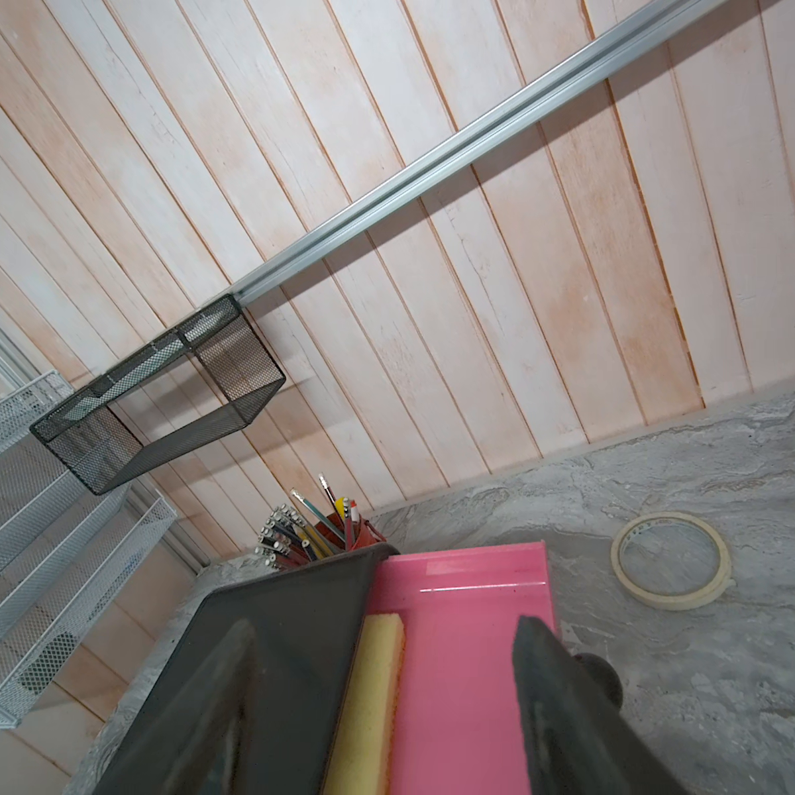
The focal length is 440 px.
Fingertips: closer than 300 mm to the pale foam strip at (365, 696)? yes
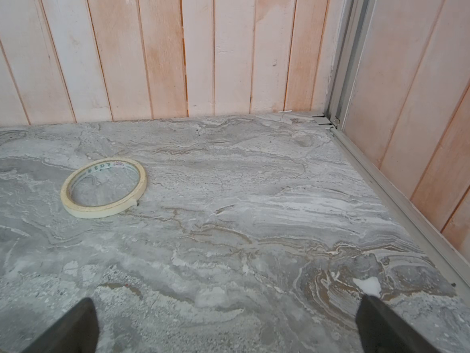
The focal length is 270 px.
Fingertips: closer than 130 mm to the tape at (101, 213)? no
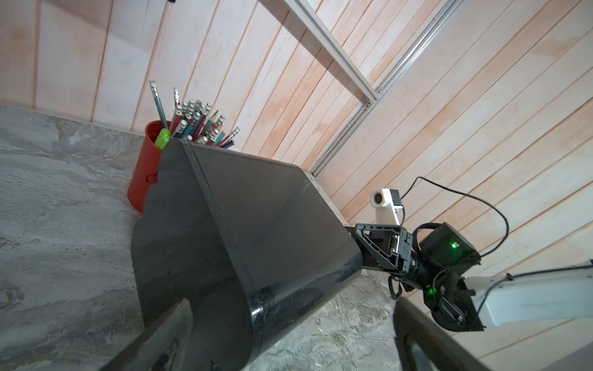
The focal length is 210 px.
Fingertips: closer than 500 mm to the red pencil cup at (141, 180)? yes
